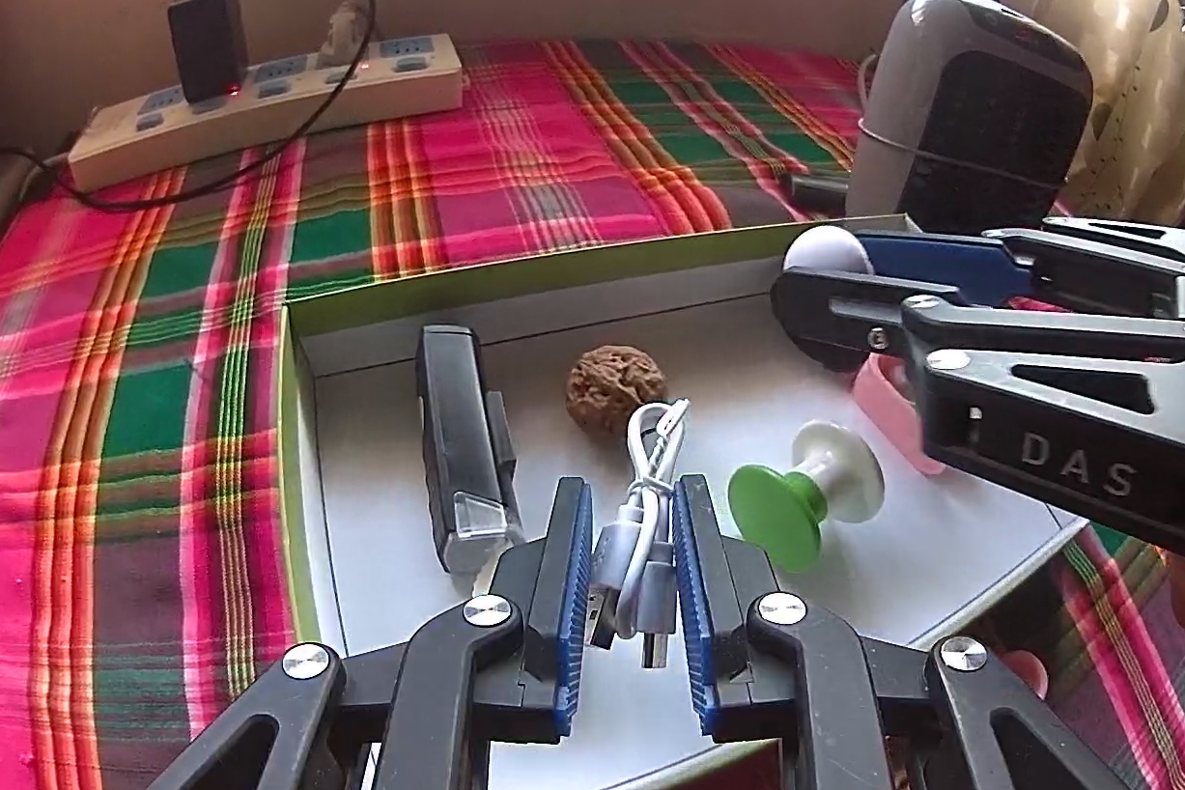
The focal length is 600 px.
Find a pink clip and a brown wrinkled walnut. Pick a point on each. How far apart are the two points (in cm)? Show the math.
Pink clip: pixel (884, 403), depth ≈ 19.2 cm
Brown wrinkled walnut: pixel (610, 380), depth ≈ 16.4 cm
Offset in the image plane ≈ 9.4 cm
Depth offset = 19.2 − 16.4 = 2.8 cm
Straight-line distance = √(offset in the image plane² + depth offset²) = √(9.4² + 2.8²) = 9.8 cm
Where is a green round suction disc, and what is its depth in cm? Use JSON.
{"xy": [776, 512], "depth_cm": 14.5}
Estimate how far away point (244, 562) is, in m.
0.133
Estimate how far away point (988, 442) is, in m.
0.083
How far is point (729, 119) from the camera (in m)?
0.355
